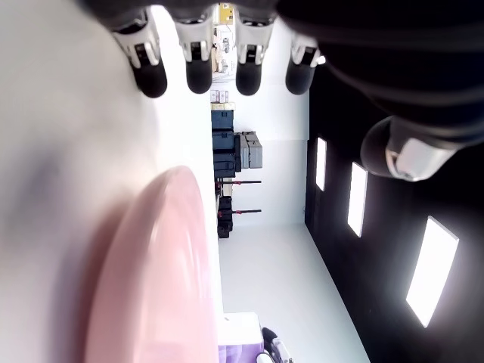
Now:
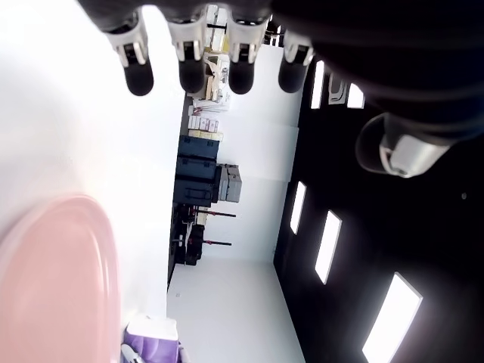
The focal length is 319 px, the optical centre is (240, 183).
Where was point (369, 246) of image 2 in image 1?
[398, 193]
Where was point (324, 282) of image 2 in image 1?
[359, 235]
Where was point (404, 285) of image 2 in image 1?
[440, 228]
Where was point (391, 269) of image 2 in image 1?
[424, 214]
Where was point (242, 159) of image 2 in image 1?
[258, 125]
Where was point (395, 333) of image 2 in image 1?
[437, 279]
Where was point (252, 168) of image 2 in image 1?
[269, 131]
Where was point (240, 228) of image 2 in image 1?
[267, 193]
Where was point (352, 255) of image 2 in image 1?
[383, 204]
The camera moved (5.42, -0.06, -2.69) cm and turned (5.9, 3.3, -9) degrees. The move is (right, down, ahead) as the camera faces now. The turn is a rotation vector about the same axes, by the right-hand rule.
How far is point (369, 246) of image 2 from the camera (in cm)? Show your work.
Match in image 1: (398, 193)
Lens distortion: too large to triangulate
Depth by eye ≈ 249.8 cm
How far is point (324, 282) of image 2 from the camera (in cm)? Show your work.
Match in image 1: (359, 235)
Lens distortion: too large to triangulate
Depth by eye ≈ 301.8 cm
